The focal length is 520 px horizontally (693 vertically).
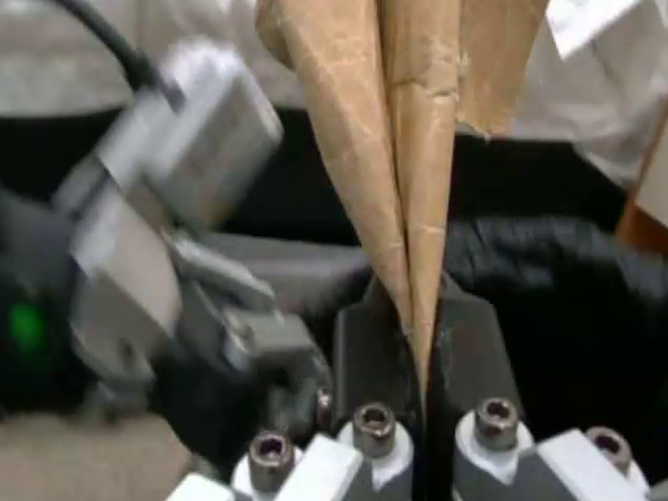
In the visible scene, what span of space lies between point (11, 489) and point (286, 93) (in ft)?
1.392

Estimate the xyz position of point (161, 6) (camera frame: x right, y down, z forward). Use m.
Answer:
(-0.144, -0.154, 0.453)

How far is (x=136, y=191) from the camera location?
16.4 cm

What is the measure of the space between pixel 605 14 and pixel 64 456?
2.262 feet

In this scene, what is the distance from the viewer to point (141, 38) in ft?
1.502

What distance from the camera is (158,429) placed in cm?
64.1

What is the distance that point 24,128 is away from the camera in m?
0.472

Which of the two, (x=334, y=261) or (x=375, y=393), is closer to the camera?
(x=375, y=393)

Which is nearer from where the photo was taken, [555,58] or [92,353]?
[92,353]

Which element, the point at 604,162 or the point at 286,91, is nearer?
the point at 286,91

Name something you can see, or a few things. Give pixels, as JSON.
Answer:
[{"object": "crumpled brown paper", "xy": [407, 74]}]

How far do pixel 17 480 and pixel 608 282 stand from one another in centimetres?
59.3

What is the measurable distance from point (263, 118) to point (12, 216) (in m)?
0.079

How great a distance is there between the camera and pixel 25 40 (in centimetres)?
41.5

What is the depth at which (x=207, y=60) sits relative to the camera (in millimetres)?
172

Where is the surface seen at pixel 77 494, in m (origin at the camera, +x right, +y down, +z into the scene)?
(-0.275, 0.198, 0.553)

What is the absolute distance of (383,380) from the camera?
0.339 ft

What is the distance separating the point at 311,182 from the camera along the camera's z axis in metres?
0.617
